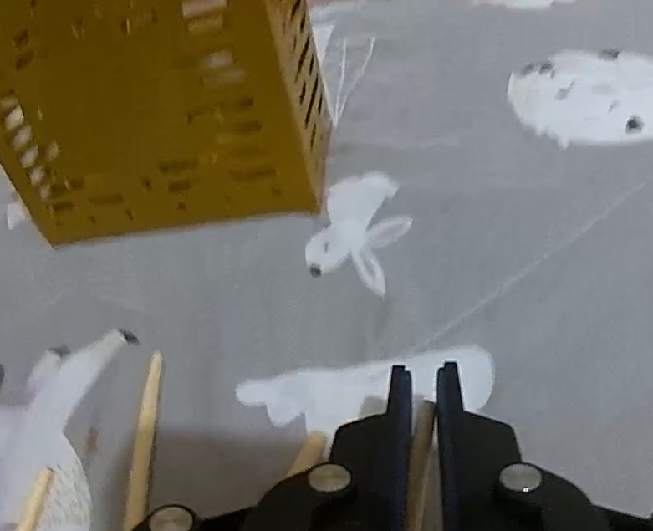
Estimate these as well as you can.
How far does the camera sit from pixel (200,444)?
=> The camera is 15.6 centimeters from pixel (200,444).
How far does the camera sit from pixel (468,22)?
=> The camera is 30.3 centimeters from pixel (468,22).
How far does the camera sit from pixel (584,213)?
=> The camera is 18.1 centimeters from pixel (584,213).
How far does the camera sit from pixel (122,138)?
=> The camera is 19.8 centimeters from pixel (122,138).
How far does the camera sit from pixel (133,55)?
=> The camera is 17.0 centimeters from pixel (133,55).
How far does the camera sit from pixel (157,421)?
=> The camera is 16.4 centimeters from pixel (157,421).
